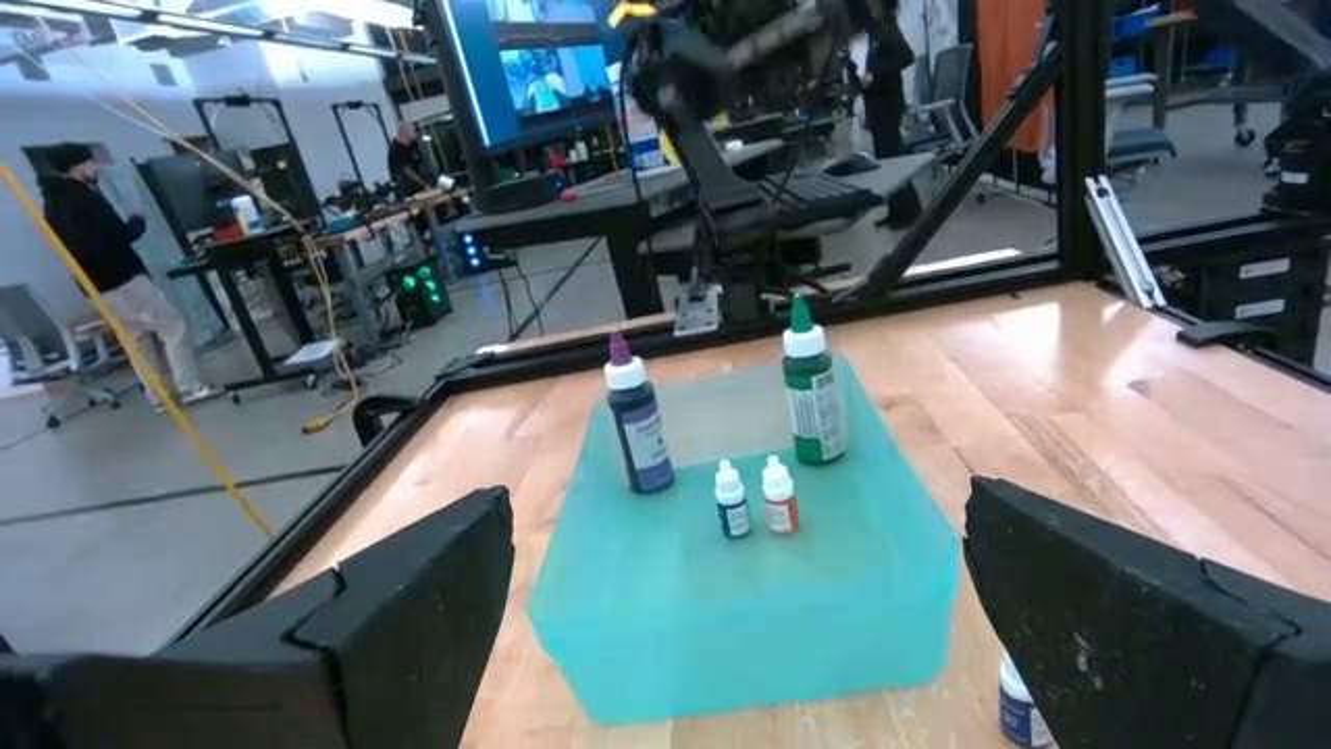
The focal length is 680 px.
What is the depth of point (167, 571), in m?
2.203
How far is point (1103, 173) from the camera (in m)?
0.663
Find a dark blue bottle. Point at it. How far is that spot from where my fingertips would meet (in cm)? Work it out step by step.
Where the fingertips would meet: at (733, 499), depth ~ 11.0 cm
Dark blue bottle: at (639, 423), depth ~ 47.5 cm
Ahead = object depth - fingertip depth = 47.5 - 11.0 = 36.5 cm
Right of the fingertips ~ -3.2 cm
Down from the fingertips ~ 1.1 cm
Straight-line distance = sqrt(ahead**2 + right**2 + down**2) = sqrt(36.5**2 + (-3.2)**2 + 1.1**2) = 36.7 cm
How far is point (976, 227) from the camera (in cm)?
324.7
